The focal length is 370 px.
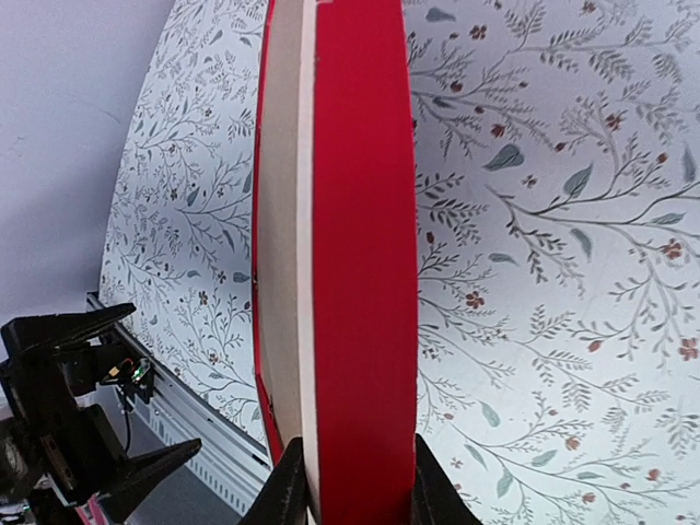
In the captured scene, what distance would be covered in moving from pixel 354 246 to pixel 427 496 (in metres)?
0.05

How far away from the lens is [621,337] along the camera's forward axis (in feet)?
0.72

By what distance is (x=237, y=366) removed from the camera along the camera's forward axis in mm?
409

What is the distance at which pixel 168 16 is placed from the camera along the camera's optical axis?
61.5 centimetres

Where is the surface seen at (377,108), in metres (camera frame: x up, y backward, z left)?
(0.028, -0.065, -0.005)

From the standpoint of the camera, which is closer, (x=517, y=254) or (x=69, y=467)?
(x=69, y=467)

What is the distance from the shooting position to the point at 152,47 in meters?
0.61

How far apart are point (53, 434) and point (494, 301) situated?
1.062 feet

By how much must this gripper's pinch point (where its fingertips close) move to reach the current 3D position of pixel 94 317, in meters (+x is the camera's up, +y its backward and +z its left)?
(0.019, -0.088, 0.153)

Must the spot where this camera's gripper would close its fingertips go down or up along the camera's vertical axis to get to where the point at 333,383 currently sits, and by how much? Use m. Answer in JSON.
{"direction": "up", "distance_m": 0.030}

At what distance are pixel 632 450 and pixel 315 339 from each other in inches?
11.65

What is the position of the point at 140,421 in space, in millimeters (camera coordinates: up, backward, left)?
(-279, -535, 367)

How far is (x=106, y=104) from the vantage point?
1.900ft

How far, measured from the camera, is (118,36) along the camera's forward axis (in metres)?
0.54

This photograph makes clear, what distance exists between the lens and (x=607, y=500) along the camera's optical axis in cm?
20.9

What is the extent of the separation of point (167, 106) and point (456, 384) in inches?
22.53

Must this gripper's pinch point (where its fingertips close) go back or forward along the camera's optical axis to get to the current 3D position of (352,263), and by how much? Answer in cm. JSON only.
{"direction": "back", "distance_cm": 2.8}

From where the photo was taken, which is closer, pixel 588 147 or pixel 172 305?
pixel 588 147

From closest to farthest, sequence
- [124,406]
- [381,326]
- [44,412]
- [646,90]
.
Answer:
[381,326]
[44,412]
[646,90]
[124,406]

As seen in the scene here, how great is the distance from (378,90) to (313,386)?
5.6 cm

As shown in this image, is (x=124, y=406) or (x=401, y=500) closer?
(x=401, y=500)

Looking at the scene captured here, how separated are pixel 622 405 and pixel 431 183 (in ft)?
0.78

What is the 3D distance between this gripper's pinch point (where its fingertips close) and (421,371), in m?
0.22

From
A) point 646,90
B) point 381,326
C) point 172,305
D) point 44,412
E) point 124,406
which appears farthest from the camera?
point 124,406

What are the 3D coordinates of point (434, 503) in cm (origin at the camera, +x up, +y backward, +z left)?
(-4.7, -6.1, -1.6)

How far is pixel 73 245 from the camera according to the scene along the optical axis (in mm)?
603

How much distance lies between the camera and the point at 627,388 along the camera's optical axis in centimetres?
21.5
